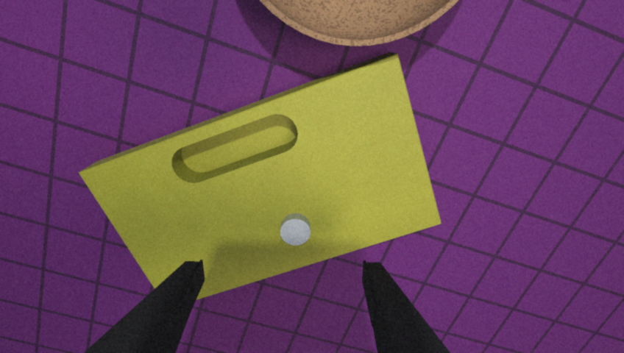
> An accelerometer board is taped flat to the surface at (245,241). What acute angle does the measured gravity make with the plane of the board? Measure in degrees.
90
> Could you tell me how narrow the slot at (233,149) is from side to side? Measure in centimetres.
1.9
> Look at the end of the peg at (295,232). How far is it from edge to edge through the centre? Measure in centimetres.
1.5
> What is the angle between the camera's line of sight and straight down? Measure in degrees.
22
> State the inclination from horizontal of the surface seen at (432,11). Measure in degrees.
79
